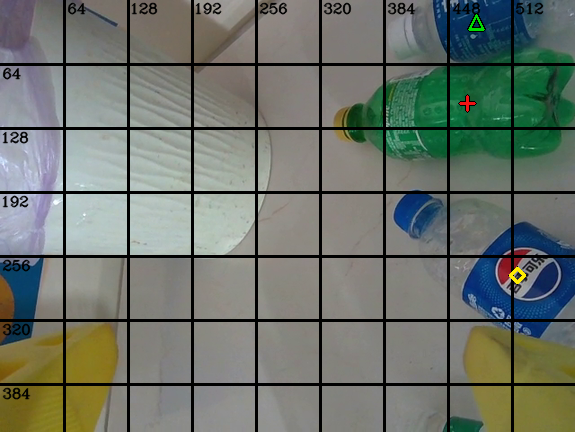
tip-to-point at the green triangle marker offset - right 4.5 in, up 3.2 in, forward 6.9 in
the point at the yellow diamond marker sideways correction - right 4.4 in
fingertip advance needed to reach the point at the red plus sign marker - 5.5 in
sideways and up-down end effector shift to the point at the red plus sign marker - right 4.0 in, up 1.6 in
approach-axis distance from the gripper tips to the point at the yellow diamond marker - 2.8 in
